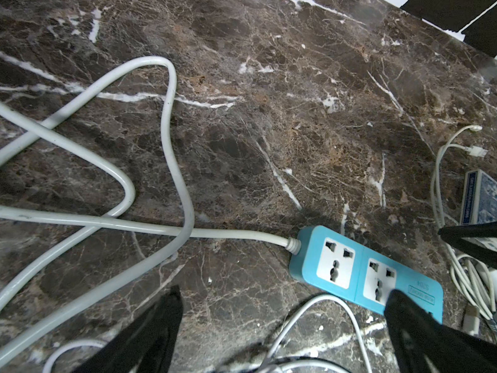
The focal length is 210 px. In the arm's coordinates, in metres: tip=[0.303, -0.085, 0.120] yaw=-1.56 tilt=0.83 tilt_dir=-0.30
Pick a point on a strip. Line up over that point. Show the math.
Strip: pixel (358, 271)
Spot straight below the gripper: (243, 276)
Offset right in the picture ~ 0.101 m
Offset up in the picture ~ 0.004 m
Picture right, in the arm's axes = (cos(yaw), sin(yaw)) = (cos(-1.56), sin(-1.56)) = (0.011, -1.000)
Picture up, in the arm's axes = (-sin(yaw), cos(yaw)) = (1.000, 0.011)
Move = offset right * picture right + offset up * picture up = 0.101 * (0.011, -1.000) + 0.004 * (1.000, 0.011) = (0.005, -0.101) m
Goal = tip + move = (0.303, -0.085) + (0.005, -0.101) = (0.308, -0.186) m
Length of the move = sqrt(0.005**2 + (-0.101)**2) = 0.101 m
Lined up to begin with (within 0.02 m)? 0.101 >= 0.02, so no
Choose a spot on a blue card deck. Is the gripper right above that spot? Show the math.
Blue card deck: pixel (485, 199)
Spot straight below the gripper: (243, 276)
Offset right in the picture ~ 0.332 m
Offset up in the picture ~ 0.083 m
Picture right, in the arm's axes = (cos(yaw), sin(yaw)) = (cos(-1.56), sin(-1.56)) = (0.011, -1.000)
Picture up, in the arm's axes = (-sin(yaw), cos(yaw)) = (1.000, 0.011)
Move = offset right * picture right + offset up * picture up = 0.332 * (0.011, -1.000) + 0.083 * (1.000, 0.011) = (0.087, -0.331) m
Goal = tip + move = (0.303, -0.085) + (0.087, -0.331) = (0.390, -0.416) m
Length of the move = sqrt(0.087**2 + (-0.331)**2) = 0.342 m
Lined up (within 0.02 m)? 0.342 >= 0.02, so no
